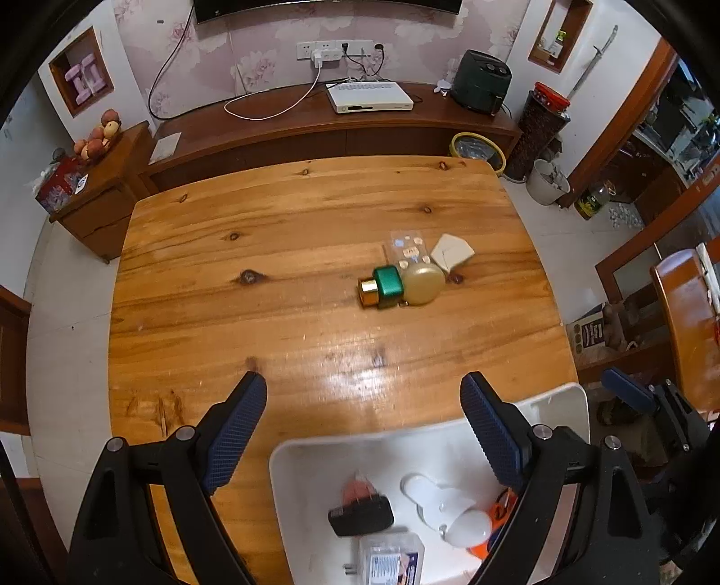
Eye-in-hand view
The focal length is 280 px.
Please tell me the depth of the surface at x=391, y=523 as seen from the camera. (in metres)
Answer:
0.194 metres.
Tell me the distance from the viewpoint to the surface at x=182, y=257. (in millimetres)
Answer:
311 millimetres.
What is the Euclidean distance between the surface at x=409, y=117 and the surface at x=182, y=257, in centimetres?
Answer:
98.7 centimetres.
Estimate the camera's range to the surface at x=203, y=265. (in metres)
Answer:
0.310 metres.
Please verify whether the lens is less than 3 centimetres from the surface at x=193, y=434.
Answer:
No.
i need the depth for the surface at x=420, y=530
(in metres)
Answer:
0.221 metres.
